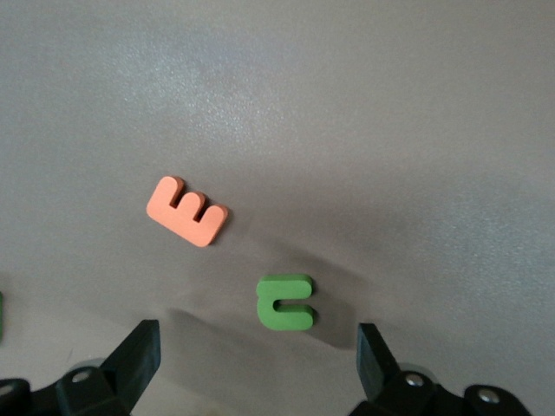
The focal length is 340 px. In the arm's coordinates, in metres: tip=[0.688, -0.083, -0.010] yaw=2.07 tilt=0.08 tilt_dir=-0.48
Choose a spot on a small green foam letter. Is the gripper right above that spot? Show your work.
Small green foam letter: at (276, 288)
Where the gripper would land: (259, 338)
Offset right in the picture ≈ 0.010 m
Offset up in the picture ≈ 0.031 m
Picture right, in the arm's axes = (cos(yaw), sin(yaw)) = (cos(2.07), sin(2.07)) = (-0.479, 0.878)
Picture up, in the arm's axes = (-sin(yaw), cos(yaw)) = (-0.878, -0.479)
Move = offset right × picture right + offset up × picture up = 0.010 × (-0.479, 0.878) + 0.031 × (-0.878, -0.479) = (-0.032, -0.006) m
Target = tip + move = (0.688, -0.083) + (-0.032, -0.006) = (0.656, -0.089) m
Distance to move = √((-0.032)² + (-0.006)²) = 0.033 m
Lined up (within 0.02 m)? 0.033 ≥ 0.02, so no
